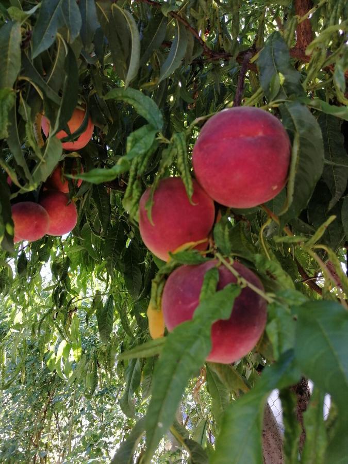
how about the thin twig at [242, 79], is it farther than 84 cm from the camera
No.
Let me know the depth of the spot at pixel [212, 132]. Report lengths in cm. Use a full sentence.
The spot at pixel [212, 132] has a depth from the camera of 49.2 cm.
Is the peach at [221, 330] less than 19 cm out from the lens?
No.
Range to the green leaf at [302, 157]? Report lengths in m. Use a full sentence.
From the viewpoint of this photo, the green leaf at [302, 157] is 0.495 m away.
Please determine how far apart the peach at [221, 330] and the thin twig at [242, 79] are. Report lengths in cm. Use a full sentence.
A string stretched from the peach at [221, 330] to the thin twig at [242, 79] would measure 22.2 cm.
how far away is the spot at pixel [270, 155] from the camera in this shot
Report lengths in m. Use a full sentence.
Measured from the camera, the spot at pixel [270, 155] is 0.475 m away.
